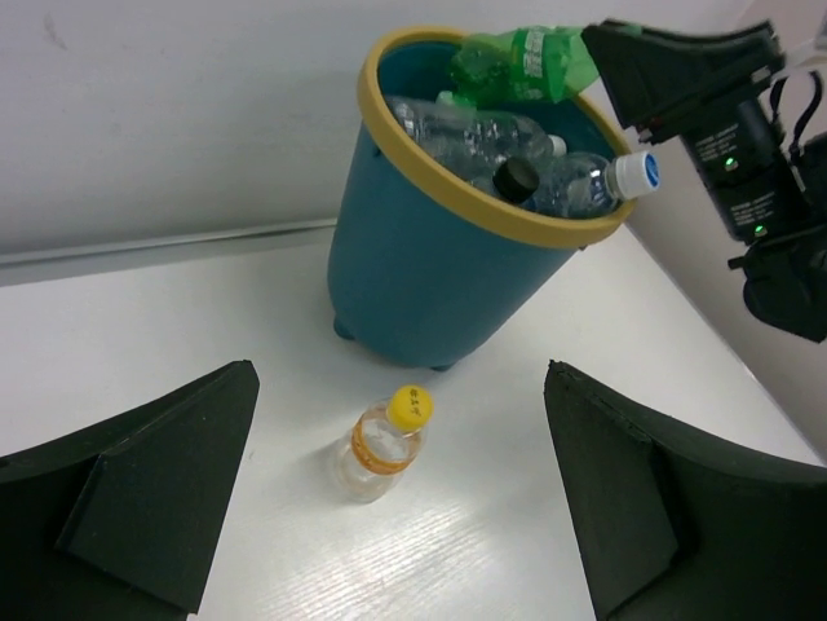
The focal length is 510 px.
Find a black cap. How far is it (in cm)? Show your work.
Position in the image: (514, 177)
Endpoints: (500, 164), (530, 195)
Apparent span = √((530 − 500)² + (195 − 164)²) = 43 px
True span ≈ 3.0 cm
Depth = focal length × true span / apparent span = 510 × 3.0 / 43 = 35.6 cm
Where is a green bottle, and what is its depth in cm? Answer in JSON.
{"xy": [523, 64], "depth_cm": 43.8}
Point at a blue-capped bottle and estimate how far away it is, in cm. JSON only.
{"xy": [584, 186], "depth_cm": 37.4}
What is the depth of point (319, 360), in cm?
53.4
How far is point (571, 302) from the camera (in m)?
0.733
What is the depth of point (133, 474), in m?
0.087
